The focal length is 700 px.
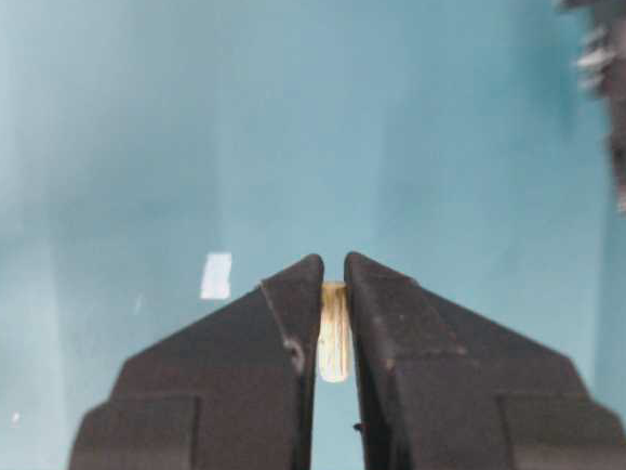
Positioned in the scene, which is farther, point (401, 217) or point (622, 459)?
point (401, 217)

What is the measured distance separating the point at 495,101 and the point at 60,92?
159 mm

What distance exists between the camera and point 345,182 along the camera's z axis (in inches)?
10.35

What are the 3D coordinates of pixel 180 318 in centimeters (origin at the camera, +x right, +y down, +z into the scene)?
(-5.1, 3.2, 27.1)

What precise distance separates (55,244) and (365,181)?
11.9 cm

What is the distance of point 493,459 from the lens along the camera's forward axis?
2.73 inches

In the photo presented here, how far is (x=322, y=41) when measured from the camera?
254mm

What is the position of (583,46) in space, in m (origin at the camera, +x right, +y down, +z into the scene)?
(0.097, -0.068, 0.254)

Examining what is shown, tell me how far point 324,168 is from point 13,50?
120 millimetres

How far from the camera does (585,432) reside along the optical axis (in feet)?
0.24

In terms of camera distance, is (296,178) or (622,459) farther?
(296,178)

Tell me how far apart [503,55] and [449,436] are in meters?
0.21

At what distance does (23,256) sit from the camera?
0.27 m

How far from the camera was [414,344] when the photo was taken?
90mm

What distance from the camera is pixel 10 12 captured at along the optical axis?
25.2 centimetres

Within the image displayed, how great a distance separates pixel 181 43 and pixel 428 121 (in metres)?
0.09

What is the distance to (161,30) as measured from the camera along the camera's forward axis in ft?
0.83

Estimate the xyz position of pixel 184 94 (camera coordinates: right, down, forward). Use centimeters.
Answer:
(-4.7, -5.1, 25.7)

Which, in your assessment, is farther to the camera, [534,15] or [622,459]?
[534,15]

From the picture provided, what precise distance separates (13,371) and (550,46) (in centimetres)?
23.7

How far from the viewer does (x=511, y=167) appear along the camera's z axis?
26.2cm
